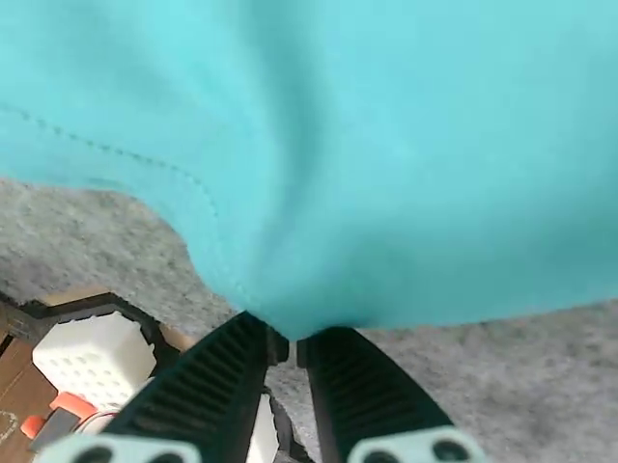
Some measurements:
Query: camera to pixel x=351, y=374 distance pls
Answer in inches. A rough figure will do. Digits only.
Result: 4
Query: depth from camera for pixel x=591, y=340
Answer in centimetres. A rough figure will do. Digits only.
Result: 10
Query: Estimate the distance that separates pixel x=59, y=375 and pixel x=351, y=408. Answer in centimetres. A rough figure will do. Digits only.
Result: 15
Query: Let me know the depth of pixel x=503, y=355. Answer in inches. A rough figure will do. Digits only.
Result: 4
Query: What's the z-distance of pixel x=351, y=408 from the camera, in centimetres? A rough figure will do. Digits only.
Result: 9
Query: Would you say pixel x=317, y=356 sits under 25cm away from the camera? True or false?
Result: true
